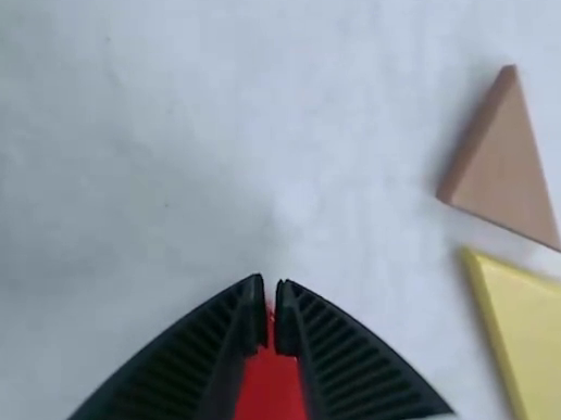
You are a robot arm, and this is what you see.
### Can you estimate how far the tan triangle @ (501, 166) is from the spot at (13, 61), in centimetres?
11.8 centimetres

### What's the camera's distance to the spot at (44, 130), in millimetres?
124 millimetres

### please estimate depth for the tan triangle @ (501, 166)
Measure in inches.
4.5 inches

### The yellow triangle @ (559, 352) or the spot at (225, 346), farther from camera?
the yellow triangle @ (559, 352)

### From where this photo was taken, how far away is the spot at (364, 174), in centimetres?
12.4 centimetres

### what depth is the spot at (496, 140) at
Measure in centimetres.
11.4 centimetres

